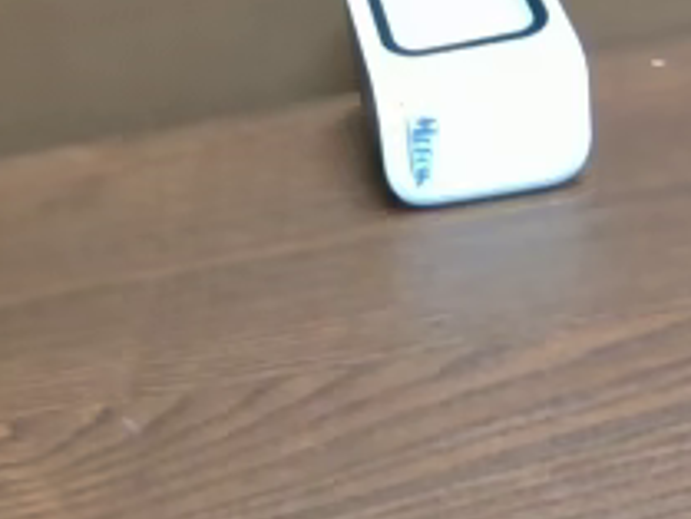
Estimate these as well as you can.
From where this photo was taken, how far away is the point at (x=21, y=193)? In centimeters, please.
56.5cm

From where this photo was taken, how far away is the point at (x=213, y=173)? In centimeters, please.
56.1cm

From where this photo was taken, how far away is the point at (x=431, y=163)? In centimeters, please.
49.1cm

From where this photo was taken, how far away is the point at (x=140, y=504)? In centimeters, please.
35.3cm

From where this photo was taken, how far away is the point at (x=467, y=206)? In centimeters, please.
50.0cm

